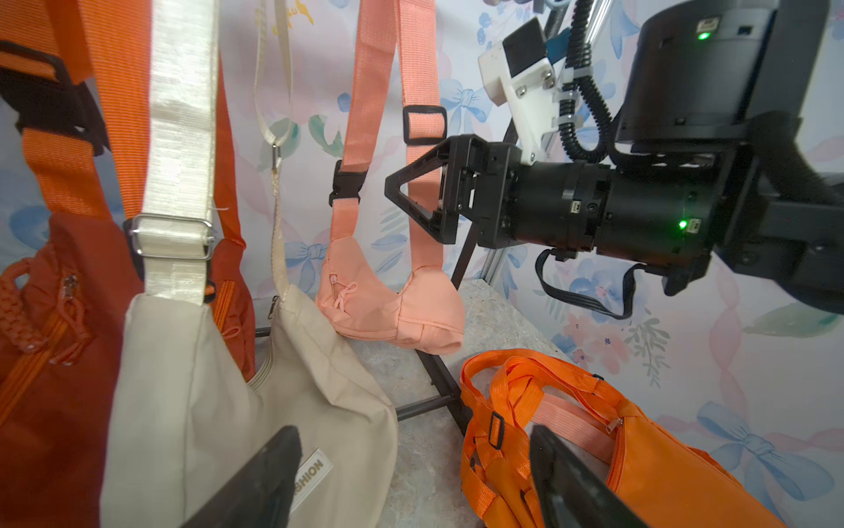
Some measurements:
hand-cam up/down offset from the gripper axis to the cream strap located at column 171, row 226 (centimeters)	3.3 up
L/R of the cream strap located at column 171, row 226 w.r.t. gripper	left
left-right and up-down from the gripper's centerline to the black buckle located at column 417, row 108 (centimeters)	0.2 right and 8.8 up
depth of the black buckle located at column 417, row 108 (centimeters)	24.8
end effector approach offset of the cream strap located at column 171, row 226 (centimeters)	9.7
